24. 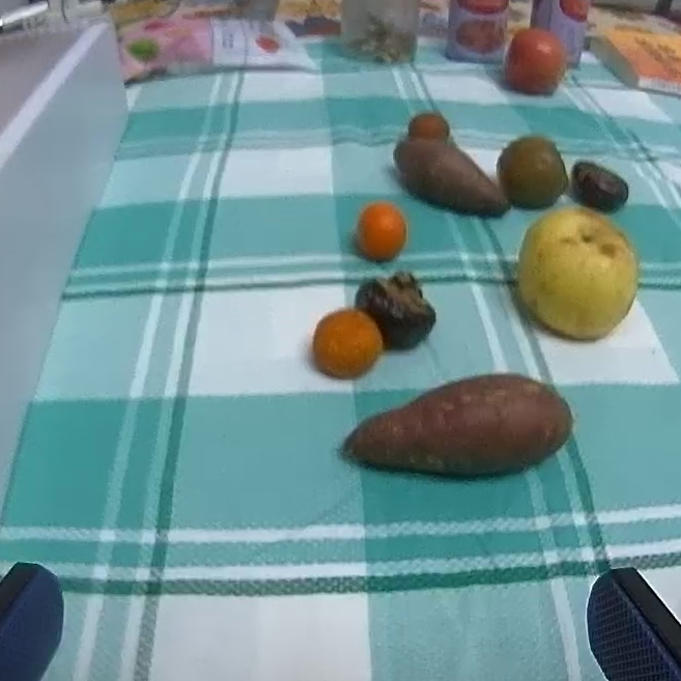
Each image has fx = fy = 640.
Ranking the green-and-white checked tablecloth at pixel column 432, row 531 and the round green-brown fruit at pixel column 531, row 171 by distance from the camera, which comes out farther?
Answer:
the round green-brown fruit
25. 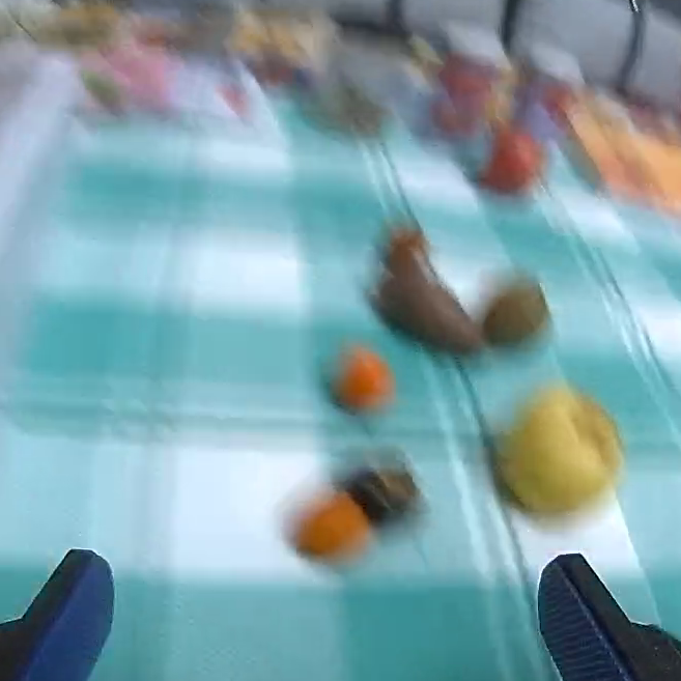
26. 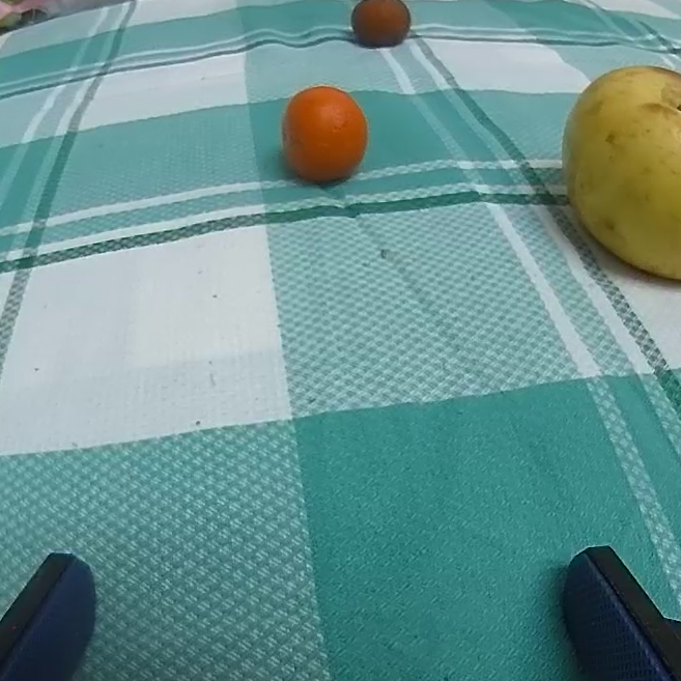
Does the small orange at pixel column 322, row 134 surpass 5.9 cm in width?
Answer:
no
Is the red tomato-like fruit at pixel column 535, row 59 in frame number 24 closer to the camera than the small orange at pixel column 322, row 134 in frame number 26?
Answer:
no
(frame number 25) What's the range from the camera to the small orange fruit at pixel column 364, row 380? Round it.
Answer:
33 cm
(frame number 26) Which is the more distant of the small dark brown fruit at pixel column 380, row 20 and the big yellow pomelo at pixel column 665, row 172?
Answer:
the small dark brown fruit
